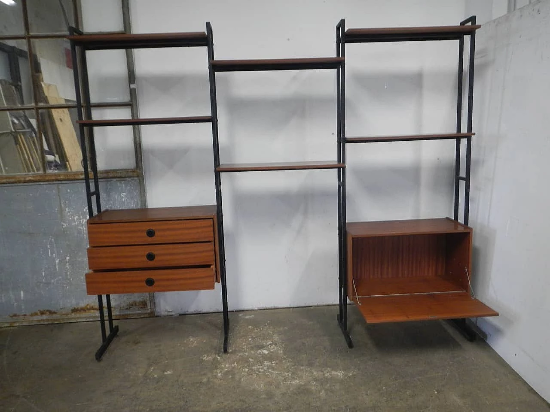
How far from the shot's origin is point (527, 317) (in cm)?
195

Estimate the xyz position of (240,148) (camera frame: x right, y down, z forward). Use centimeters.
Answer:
(-24, -41, 265)

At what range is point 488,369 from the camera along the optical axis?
2.06 metres

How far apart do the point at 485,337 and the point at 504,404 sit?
58cm

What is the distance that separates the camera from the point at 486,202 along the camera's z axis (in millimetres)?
2305

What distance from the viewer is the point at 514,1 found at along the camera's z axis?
95.7 inches

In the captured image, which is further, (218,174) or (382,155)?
(382,155)

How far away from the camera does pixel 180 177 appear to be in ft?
8.68

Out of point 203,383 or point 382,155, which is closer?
point 203,383

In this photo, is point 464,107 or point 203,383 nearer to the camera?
point 203,383

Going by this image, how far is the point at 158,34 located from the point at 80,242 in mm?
1564

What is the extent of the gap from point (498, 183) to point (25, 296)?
3285 mm

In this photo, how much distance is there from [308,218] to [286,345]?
2.96ft

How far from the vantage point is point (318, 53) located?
2.59 metres

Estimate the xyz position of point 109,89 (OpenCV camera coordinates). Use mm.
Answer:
(-1137, -806, 2547)

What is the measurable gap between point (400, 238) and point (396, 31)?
1337 mm

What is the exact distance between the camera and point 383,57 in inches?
103

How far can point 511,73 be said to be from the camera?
2.04m

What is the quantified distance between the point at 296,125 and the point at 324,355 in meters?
1.54

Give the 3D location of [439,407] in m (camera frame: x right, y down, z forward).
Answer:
(0.79, 0.97, 1.78)

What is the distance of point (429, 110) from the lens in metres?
2.67
